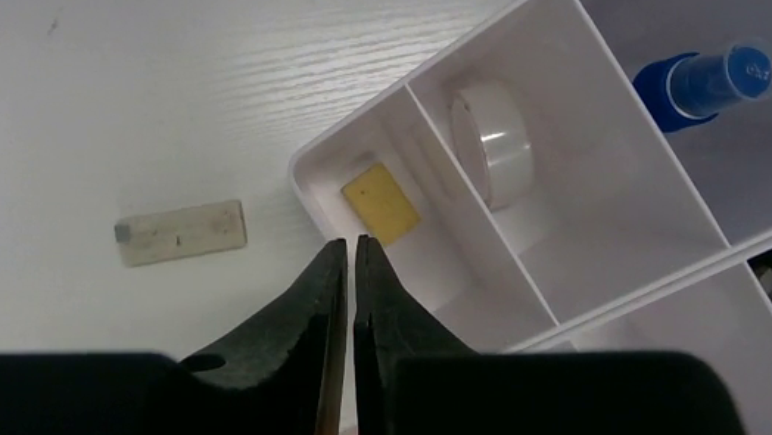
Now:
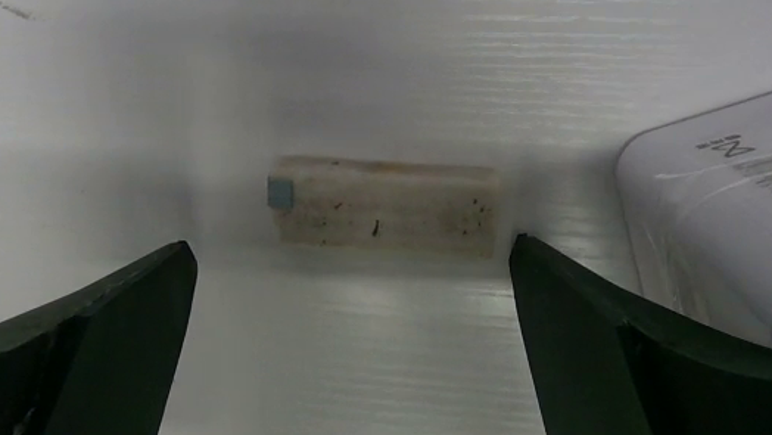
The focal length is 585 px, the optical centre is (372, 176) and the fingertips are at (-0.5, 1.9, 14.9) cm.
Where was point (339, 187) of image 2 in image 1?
[154, 222]
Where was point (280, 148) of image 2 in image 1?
[123, 212]
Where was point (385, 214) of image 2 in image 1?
[180, 231]
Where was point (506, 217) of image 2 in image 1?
[247, 220]
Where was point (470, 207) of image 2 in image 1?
[224, 216]
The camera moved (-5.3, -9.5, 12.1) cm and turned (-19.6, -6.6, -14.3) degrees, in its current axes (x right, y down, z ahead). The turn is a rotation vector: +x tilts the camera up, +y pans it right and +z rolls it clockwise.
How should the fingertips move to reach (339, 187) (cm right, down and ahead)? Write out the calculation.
In image 1: (154, 222)
Lens distortion: small
Corrected for the turn = (154, 222) rotated by (19.6, 6.6, 14.3) degrees = (240, -27)
Disparity in y = -27 - 187 = -214 px
Pixels from centre = -27 - 176 = -203 px
Depth = (focal length * move down - pixels from centre * move ahead) / disparity = (585 * (-9.5) - (-203) * 12.1) / (-214) = (-5557.5 - (-2456.3)) / (-214) = -3101.2 / (-214) = 14.5 cm
Right of the camera = (x - centre x) * depth / focal length = (339 - 372) * 14.5 / 585 = -0.8 cm
Down from the camera = (y - centre y) * depth / focal length = (187 - 176) * 14.5 / 585 = 0.3 cm
Offset = (right, down, depth) - fingertips = (-0.8, 0.3, 14.5) - (-0.5, 1.9, 14.9) = (-0.3, -1.6, -0.4) cm
Between the fingers? maybe
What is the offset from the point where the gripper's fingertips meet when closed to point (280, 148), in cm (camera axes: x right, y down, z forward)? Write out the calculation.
In image 1: (123, 212)
Lens distortion: small
Corrected for the turn = (123, 212) rotated by (19.6, 6.6, 14.3) degrees = (212, -45)
Disparity in y = -45 - 148 = -193 px
Pixels from centre = -45 - 176 = -221 px
Depth = (focal length * move down - pixels from centre * move ahead) / disparity = (585 * (-9.5) - (-221) * 12.1) / (-193) = (-5557.5 - (-2674.1)) / (-193) = -2883.4 / (-193) = 14.9 cm
Right of the camera = (x - centre x) * depth / focal length = (280 - 372) * 14.9 / 585 = -2.3 cm
Down from the camera = (y - centre y) * depth / focal length = (148 - 176) * 14.9 / 585 = -0.7 cm
Offset = (right, down, depth) - fingertips = (-2.3, -0.7, 14.9) - (-0.5, 1.9, 14.9) = (-1.8, -2.6, 0.0) cm
Between the fingers? no
